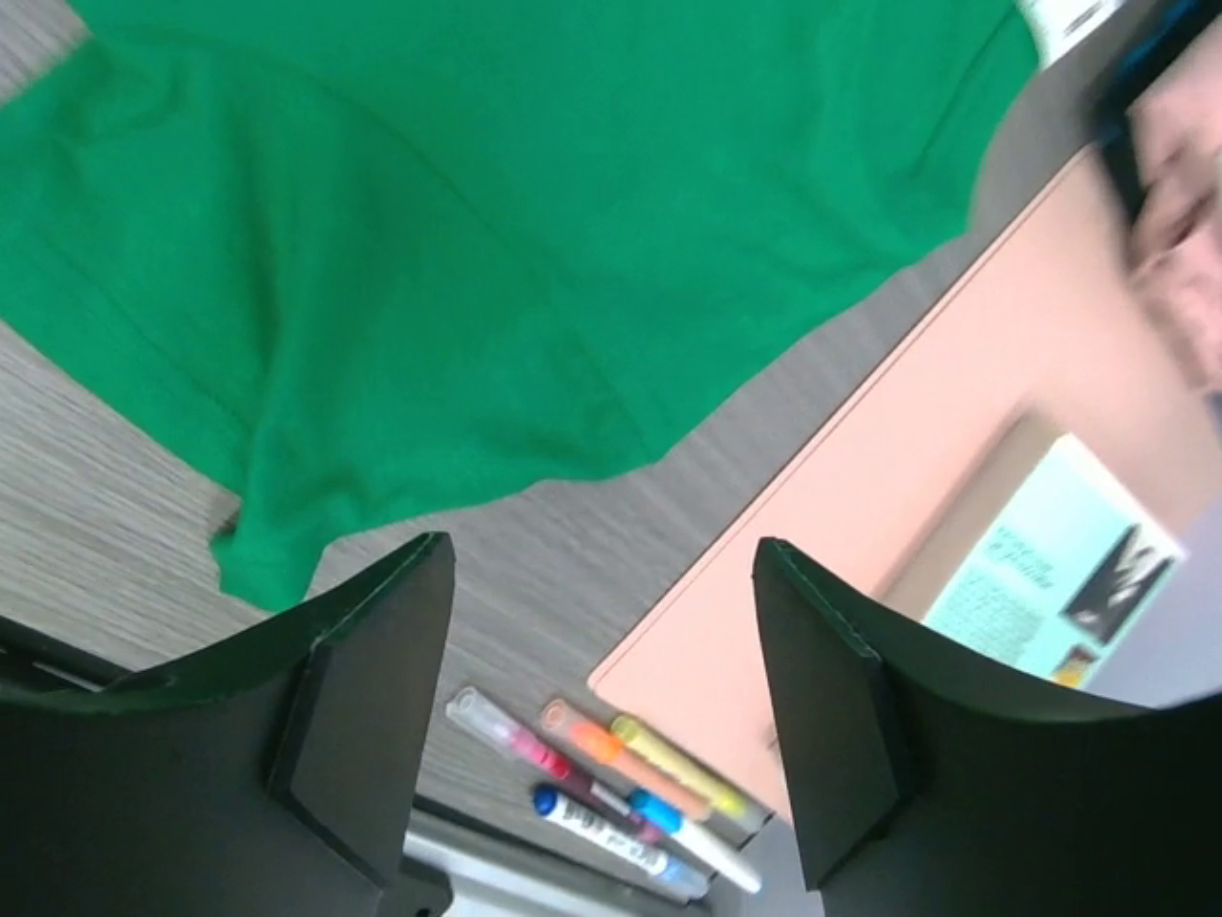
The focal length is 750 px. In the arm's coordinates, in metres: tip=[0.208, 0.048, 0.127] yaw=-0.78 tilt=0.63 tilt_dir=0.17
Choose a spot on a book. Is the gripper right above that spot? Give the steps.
Book: pixel (1041, 562)
Where the gripper would land: (475, 400)
Offset right in the picture ≈ 0.251 m
Offset up in the picture ≈ -0.097 m
Picture right, in the arm's axes = (cos(yaw), sin(yaw)) = (cos(-0.78), sin(-0.78)) = (0.711, -0.703)
Picture up, in the arm's axes = (-sin(yaw), cos(yaw)) = (0.703, 0.711)
Move = offset right × picture right + offset up × picture up = 0.251 × (0.711, -0.703) + (-0.097) × (0.703, 0.711) = (0.110, -0.245) m
Target = tip + move = (0.208, 0.048) + (0.110, -0.245) = (0.318, -0.197) m
Distance to move = √(0.110² + (-0.245)²) = 0.269 m
Lined up (within 0.02 m)? 0.269 ≥ 0.02, so no
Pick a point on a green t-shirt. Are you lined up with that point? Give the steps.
Green t-shirt: pixel (401, 258)
Where the gripper would land: (475, 400)
Offset right in the picture ≈ -0.019 m
Offset up in the picture ≈ 0.046 m
Picture right, in the arm's axes = (cos(yaw), sin(yaw)) = (cos(-0.78), sin(-0.78)) = (0.711, -0.703)
Picture up, in the arm's axes = (-sin(yaw), cos(yaw)) = (0.703, 0.711)
Move = offset right × picture right + offset up × picture up = -0.019 × (0.711, -0.703) + 0.046 × (0.703, 0.711) = (0.019, 0.046) m
Target = tip + move = (0.208, 0.048) + (0.019, 0.046) = (0.227, 0.094) m
Distance to move = √(0.019² + 0.046²) = 0.050 m
Lined up (within 0.02 m)? 0.050 ≥ 0.02, so no
